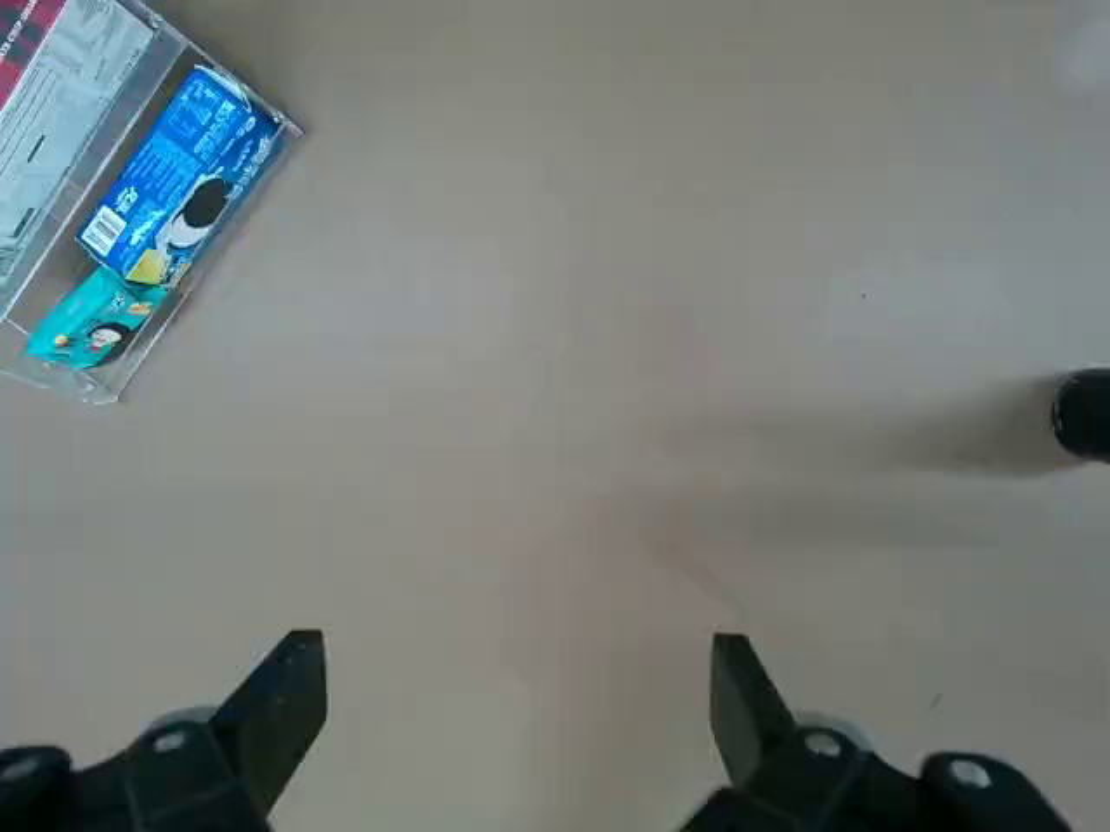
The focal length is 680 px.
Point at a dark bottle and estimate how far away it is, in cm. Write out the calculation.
Location: (1083, 418)
Endpoints: (1079, 370), (1079, 458)
Apparent size = 458 - 370 = 88 px
True size ~ 8.0 cm
Depth = focal length * true size / apparent size = 680 * 8.0 / 88 = 61.8 cm
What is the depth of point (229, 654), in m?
0.659
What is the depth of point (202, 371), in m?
0.629
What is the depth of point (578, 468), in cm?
63.1
